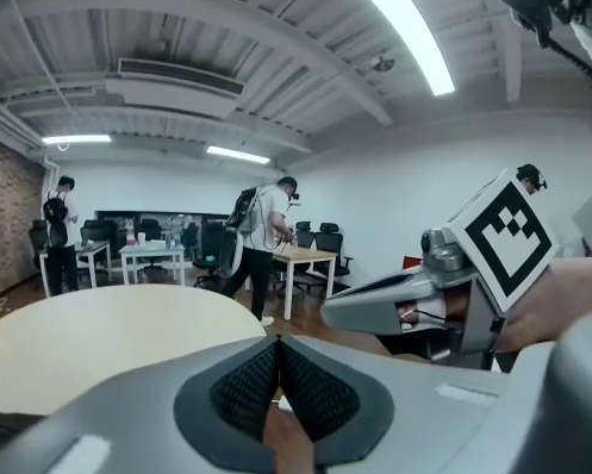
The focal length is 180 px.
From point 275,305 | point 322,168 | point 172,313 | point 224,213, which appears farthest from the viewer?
point 224,213

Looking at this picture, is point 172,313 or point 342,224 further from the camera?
point 342,224

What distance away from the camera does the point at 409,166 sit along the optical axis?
2250mm

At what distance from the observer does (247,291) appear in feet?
8.72

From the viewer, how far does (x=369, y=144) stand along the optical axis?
266.9 cm

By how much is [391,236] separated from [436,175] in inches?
40.73

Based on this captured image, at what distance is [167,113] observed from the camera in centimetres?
184.3

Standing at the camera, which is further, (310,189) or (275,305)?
(310,189)

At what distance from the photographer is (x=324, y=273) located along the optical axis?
2764 millimetres

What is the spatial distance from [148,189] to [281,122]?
10.271 ft

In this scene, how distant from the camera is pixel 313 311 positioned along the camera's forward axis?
2.19 metres

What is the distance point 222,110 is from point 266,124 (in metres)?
0.97

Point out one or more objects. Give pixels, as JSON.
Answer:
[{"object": "bag", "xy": [12, 430]}]

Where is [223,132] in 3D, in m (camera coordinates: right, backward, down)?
(-1.420, -3.182, -2.133)

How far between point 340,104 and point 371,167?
1.07 meters

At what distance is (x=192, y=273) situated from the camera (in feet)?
10.99

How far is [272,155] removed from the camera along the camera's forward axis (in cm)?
443.9

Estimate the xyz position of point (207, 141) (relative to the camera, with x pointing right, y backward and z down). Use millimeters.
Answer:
(-1908, -3461, -2167)
